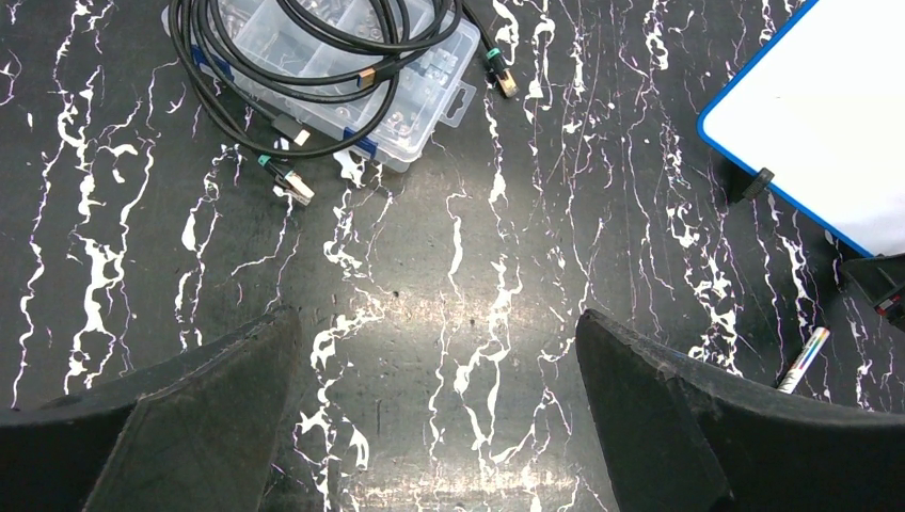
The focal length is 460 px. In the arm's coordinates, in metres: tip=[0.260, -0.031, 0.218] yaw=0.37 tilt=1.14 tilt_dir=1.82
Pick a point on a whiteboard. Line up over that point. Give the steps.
Whiteboard: at (803, 120)
Spot straight below the gripper: (369, 350)
Offset right in the picture: about 0.364 m
Offset up in the picture: about 0.203 m
Picture right, in the arm's axes = (cos(yaw), sin(yaw)) = (cos(0.37), sin(0.37)) = (0.932, 0.362)
Picture up, in the arm's axes = (-sin(yaw), cos(yaw)) = (-0.362, 0.932)
Move = offset right * picture right + offset up * picture up = 0.364 * (0.932, 0.362) + 0.203 * (-0.362, 0.932) = (0.266, 0.321) m
New position = tip + move = (0.260, -0.031) + (0.266, 0.321) = (0.526, 0.290) m
Distance to move = sqrt(0.266^2 + 0.321^2) = 0.417 m
Already lined up (within 0.02 m)? 0.417 >= 0.02, so no
